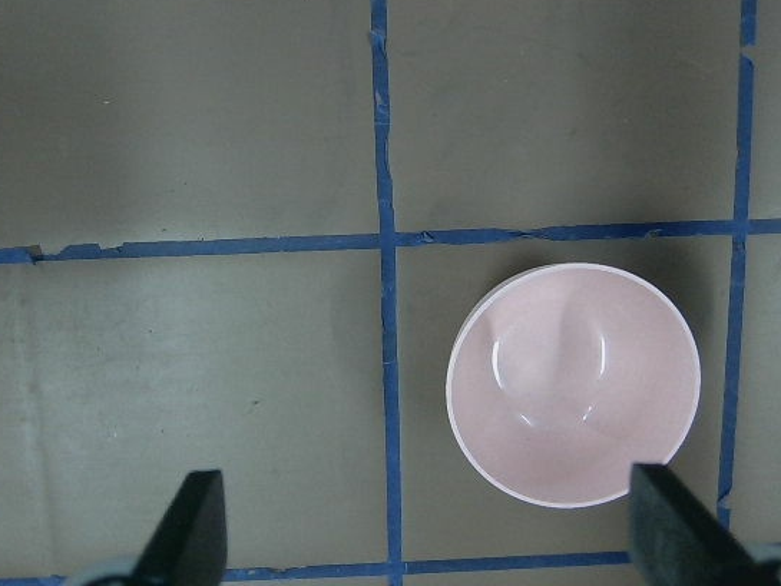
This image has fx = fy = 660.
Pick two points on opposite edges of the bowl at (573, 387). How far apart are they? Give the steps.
Physical size ≈ 15.2 cm
Edge pixels: (446, 385), (700, 385)
Size in pixels = 700 − 446 = 254 px
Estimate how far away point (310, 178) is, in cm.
43.3
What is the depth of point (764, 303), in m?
0.454
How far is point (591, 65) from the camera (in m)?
0.426
